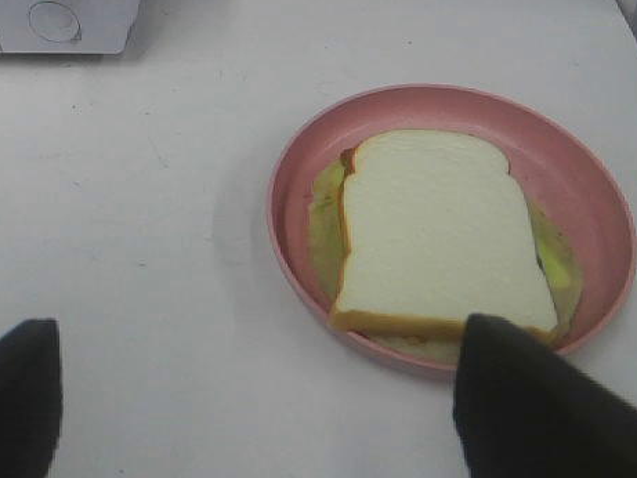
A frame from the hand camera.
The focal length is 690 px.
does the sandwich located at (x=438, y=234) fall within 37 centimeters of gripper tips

yep

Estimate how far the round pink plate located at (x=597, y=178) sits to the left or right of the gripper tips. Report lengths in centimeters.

21.0 right

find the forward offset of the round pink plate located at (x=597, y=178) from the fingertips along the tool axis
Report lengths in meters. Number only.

0.286

